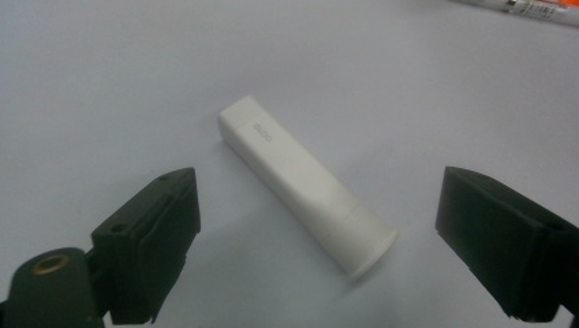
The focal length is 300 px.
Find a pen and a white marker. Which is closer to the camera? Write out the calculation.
Pen: pixel (563, 17), depth: about 21.4 cm
White marker: pixel (352, 234), depth: about 11.3 cm
Compare the depths: 11.3 < 21.4
Closer: white marker
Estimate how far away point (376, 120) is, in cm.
16.4
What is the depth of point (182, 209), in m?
0.081
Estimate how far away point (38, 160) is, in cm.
13.5
